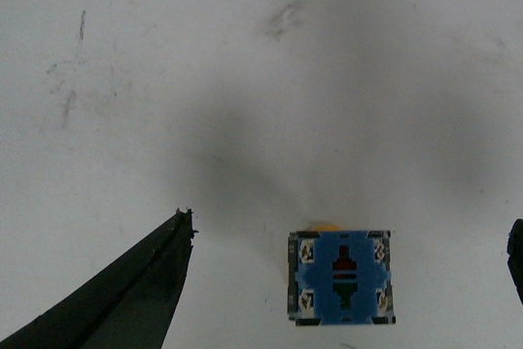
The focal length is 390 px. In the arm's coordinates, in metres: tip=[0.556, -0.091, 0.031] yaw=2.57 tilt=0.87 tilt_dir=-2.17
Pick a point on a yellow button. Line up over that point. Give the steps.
Yellow button: at (341, 276)
Where the gripper would land: (333, 227)
Error right in the image ~ 0.003 m
Error up in the image ~ -0.016 m
Image right, in the arm's axes = (cos(yaw), sin(yaw)) = (cos(2.57), sin(2.57)) = (-0.841, 0.541)
Image up, in the arm's axes = (-sin(yaw), cos(yaw)) = (-0.541, -0.841)
Move = error right * image right + error up * image up = 0.003 * (-0.841, 0.541) + (-0.016) * (-0.541, -0.841) = (0.006, 0.015) m
Target = tip + move = (0.556, -0.091) + (0.006, 0.015) = (0.562, -0.076) m
Length of the move = sqrt(0.006**2 + 0.015**2) = 0.016 m
Already lined up (within 0.02 m)? 0.016 < 0.02, so yes
